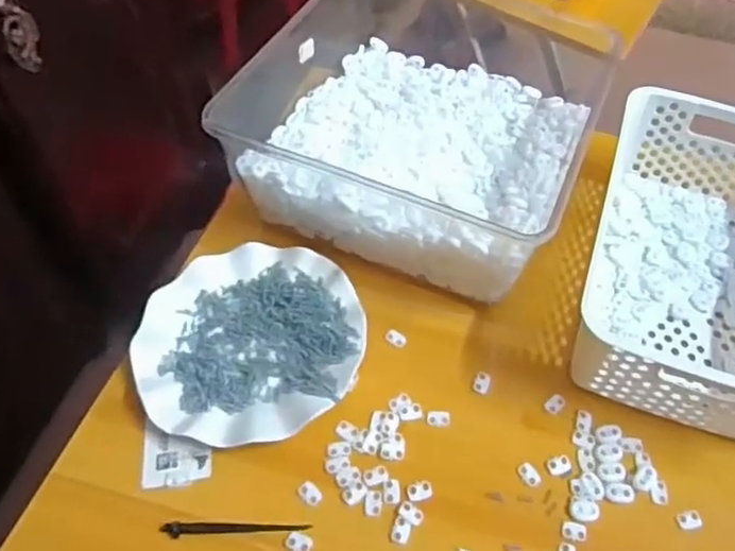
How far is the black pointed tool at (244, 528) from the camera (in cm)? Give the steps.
Edge pixels: (159, 529), (308, 529)
Actual size across the view: about 10.7 cm
Size in pixels = 308 - 159 = 149 px
Focal length: about 650 px
Depth = focal length * actual size / size in pixels = 650 * 10.7 / 149 = 46.7 cm
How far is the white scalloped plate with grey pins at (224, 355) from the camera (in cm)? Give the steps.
Edge pixels: (130, 345), (366, 345)
Actual size across the view: about 20.1 cm
Size in pixels = 366 - 130 = 236 px
Depth = focal length * actual size / size in pixels = 650 * 20.1 / 236 = 55.4 cm
